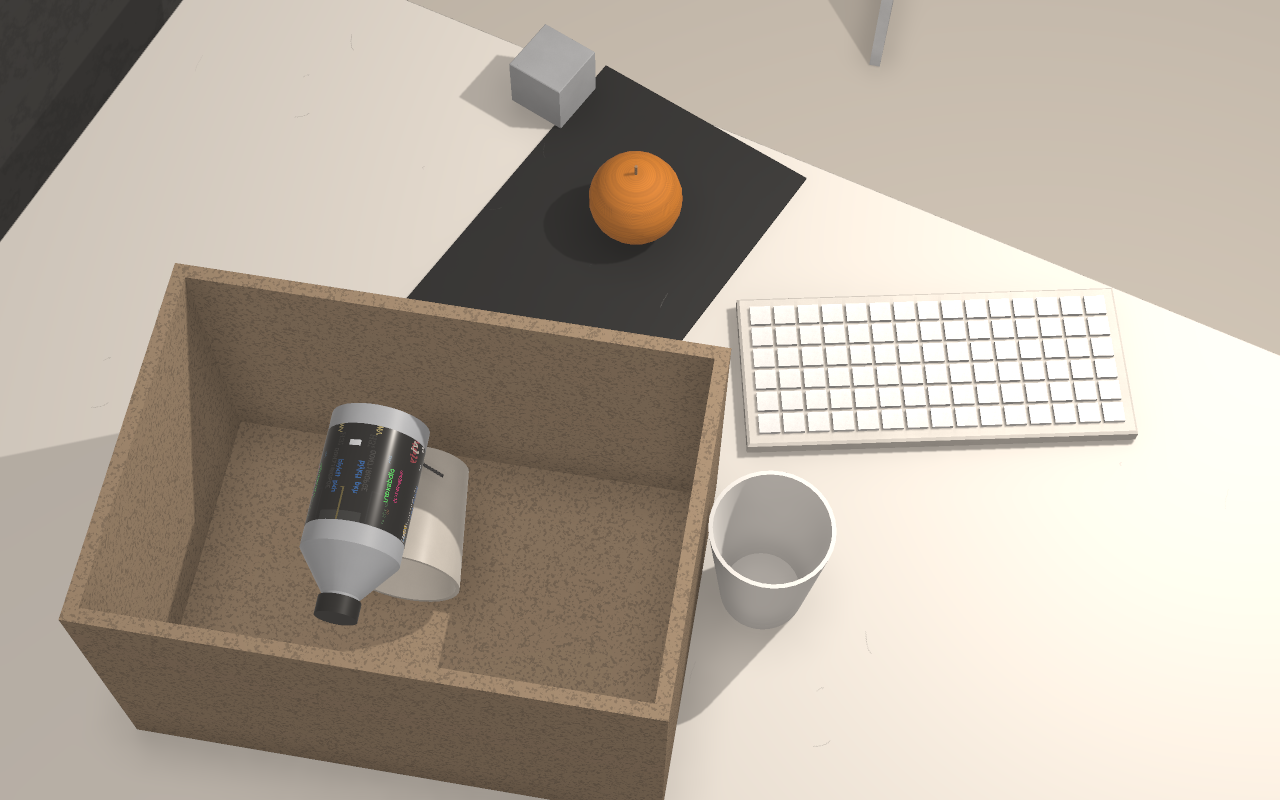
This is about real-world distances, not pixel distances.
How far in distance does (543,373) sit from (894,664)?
33.8 cm

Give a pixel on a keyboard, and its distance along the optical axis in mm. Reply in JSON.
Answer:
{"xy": [933, 370], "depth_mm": 1510}

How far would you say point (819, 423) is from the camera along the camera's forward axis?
148.8cm

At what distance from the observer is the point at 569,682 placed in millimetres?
1406

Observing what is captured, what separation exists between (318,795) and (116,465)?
290 mm

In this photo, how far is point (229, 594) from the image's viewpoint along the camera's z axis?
1434 mm

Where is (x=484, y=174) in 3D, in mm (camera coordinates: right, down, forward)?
(-129, -187, 1609)

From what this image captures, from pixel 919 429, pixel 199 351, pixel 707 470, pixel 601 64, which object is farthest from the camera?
pixel 601 64

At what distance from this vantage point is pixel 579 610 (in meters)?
1.431

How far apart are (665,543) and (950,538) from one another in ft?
0.706

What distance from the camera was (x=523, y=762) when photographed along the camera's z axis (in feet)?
4.258

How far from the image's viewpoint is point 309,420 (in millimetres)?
1476

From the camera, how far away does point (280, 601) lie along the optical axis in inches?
56.38

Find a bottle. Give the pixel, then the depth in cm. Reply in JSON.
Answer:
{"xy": [361, 505], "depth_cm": 130.5}

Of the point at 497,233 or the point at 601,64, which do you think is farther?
the point at 601,64

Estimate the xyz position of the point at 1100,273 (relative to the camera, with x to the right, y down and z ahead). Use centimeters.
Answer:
(57.5, -15.8, 242.5)

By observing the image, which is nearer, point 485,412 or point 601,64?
point 485,412

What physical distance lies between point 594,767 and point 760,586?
16.6 centimetres

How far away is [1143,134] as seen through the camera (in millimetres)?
2522
